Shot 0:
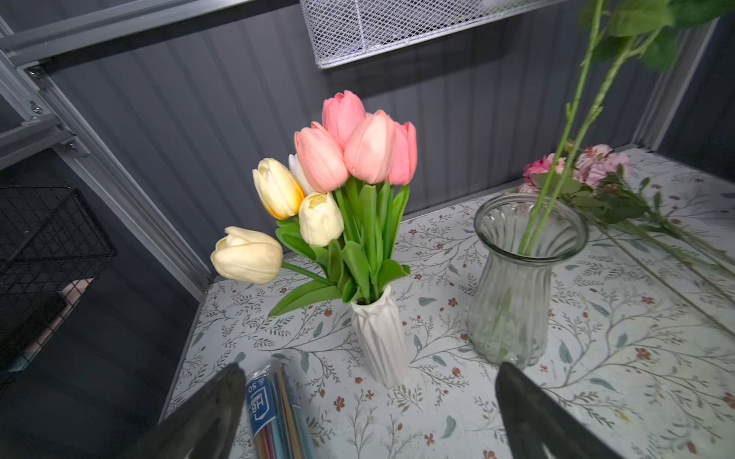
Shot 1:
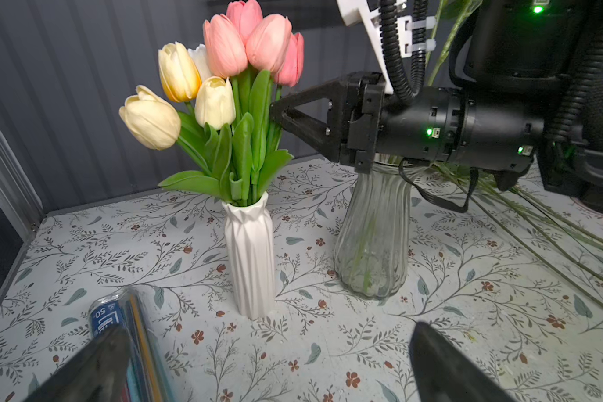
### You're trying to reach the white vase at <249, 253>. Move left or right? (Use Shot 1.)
Left

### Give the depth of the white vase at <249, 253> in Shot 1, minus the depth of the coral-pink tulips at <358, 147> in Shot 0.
16.4cm

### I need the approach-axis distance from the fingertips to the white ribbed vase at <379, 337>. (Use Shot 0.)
14.1cm

